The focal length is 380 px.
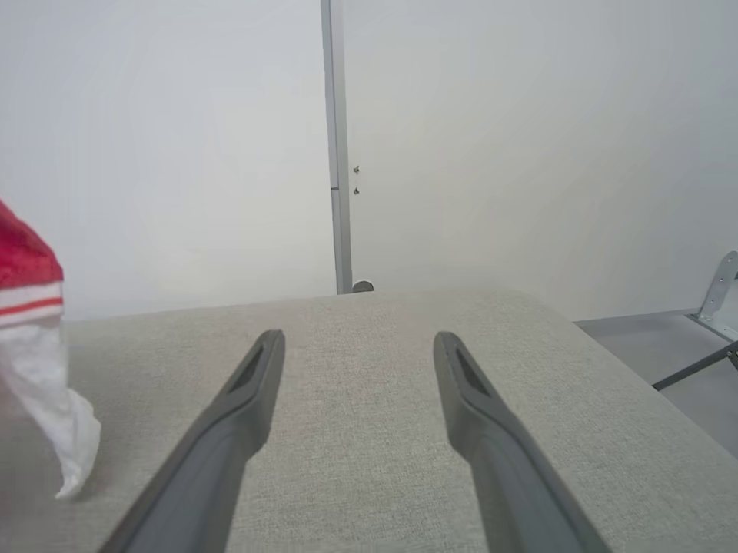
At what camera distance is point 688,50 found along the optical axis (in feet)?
2.310

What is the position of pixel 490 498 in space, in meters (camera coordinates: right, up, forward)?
(0.022, -0.041, 0.071)

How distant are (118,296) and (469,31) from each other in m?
0.721

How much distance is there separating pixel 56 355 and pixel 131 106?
0.463m

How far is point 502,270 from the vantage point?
825 millimetres

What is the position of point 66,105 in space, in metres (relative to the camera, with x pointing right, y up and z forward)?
(-0.412, 0.234, 0.494)

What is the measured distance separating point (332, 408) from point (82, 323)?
0.337m

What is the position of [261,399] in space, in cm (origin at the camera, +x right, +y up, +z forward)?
(-2.4, -2.7, 8.4)

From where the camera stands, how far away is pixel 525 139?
0.715 m

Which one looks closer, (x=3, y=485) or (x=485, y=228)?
(x=3, y=485)

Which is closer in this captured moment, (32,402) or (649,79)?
(32,402)

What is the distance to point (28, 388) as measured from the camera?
180 millimetres

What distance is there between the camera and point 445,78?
64.2 centimetres

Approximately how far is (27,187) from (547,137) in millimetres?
860

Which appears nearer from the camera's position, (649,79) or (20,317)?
(20,317)

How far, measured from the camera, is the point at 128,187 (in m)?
0.553

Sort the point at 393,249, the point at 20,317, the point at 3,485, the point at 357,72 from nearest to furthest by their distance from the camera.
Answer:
1. the point at 20,317
2. the point at 3,485
3. the point at 357,72
4. the point at 393,249

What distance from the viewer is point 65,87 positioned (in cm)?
48.6

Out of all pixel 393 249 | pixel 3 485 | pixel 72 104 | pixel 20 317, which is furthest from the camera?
pixel 393 249

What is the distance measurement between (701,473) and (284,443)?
0.278 metres

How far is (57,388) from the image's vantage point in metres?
0.187

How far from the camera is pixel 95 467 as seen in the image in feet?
0.798

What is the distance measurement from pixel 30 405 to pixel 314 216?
486 millimetres
